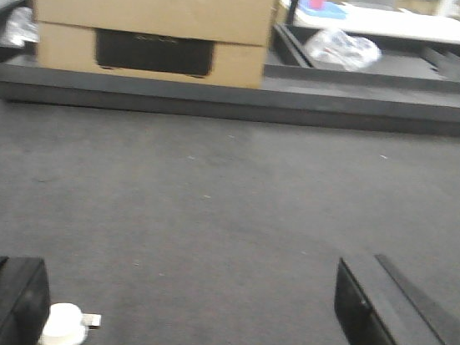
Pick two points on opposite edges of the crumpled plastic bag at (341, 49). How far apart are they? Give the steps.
Real span ≈ 27.5 cm
Endpoints: (303, 45), (381, 54)
Apparent span = √((381 - 303)² + (54 - 45)²) = 79 px
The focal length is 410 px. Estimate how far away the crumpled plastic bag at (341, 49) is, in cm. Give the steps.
Depth = focal length · real span / apparent span = 410 · 27.5 / 79 = 142.7 cm
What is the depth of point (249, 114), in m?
0.888
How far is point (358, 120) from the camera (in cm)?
90.7
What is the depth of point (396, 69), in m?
1.555
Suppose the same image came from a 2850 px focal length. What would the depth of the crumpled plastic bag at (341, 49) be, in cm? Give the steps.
Depth = focal length · real span / apparent span = 2850 · 27.5 / 79 = 992.1 cm
